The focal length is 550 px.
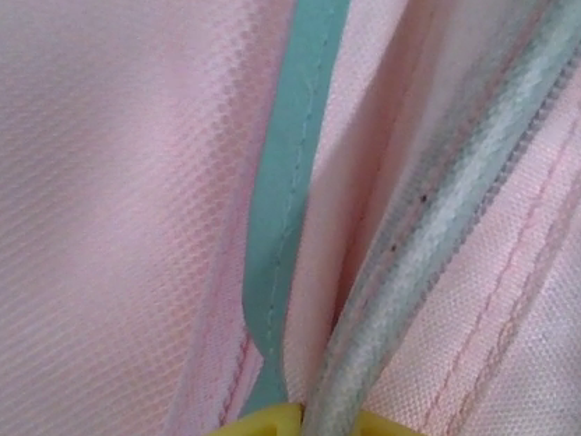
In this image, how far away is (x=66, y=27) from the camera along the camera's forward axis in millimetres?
115

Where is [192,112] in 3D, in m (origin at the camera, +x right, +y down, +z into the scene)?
(-0.020, -0.021, 0.114)

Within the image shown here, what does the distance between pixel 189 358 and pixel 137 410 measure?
16 mm

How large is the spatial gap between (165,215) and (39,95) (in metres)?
0.036

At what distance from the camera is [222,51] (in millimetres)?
113

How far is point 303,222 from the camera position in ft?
0.347

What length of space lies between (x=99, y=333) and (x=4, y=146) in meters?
0.043

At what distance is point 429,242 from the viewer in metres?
0.074

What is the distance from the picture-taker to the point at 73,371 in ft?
0.380

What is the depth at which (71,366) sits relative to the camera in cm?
11.6

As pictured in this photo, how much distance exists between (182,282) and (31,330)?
0.109 feet

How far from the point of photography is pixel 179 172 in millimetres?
114

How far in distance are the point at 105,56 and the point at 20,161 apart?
2.8 cm

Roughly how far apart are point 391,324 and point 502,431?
0.165 ft

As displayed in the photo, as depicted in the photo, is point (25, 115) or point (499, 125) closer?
point (499, 125)

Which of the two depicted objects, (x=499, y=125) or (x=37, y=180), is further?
(x=37, y=180)

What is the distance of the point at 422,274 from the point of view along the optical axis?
74mm

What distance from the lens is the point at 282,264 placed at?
4.20 inches

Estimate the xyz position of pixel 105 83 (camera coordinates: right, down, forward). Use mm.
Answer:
(-38, -28, 115)

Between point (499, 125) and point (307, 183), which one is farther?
point (307, 183)

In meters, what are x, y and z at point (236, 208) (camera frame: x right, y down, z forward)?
(-0.011, -0.002, 0.114)
